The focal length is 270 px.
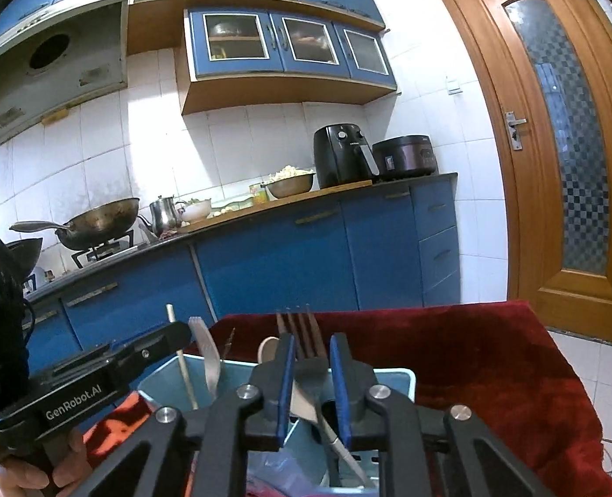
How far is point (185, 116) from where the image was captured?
39.85 inches

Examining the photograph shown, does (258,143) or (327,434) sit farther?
(258,143)

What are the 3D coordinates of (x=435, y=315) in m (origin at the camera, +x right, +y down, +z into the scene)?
(0.191, 0.095, 0.354)

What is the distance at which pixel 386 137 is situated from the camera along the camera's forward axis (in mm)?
1472

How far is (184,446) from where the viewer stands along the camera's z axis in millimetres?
58

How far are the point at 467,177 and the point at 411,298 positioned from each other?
0.68 meters

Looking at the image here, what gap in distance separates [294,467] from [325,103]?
1.60m

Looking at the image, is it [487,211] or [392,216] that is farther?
[487,211]

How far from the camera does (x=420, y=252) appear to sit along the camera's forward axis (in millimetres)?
1078

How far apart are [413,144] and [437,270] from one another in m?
0.61

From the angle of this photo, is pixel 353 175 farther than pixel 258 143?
No

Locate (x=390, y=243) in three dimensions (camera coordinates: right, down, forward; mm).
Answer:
(317, -21, 974)

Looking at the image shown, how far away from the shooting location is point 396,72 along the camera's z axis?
123.1cm

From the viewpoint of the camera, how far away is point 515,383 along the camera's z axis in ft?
0.57

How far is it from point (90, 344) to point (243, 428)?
0.68 meters

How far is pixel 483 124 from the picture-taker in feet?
3.15

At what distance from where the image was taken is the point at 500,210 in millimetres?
1031

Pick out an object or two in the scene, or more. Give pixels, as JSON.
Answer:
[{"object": "slippery fork", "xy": [299, 337]}]
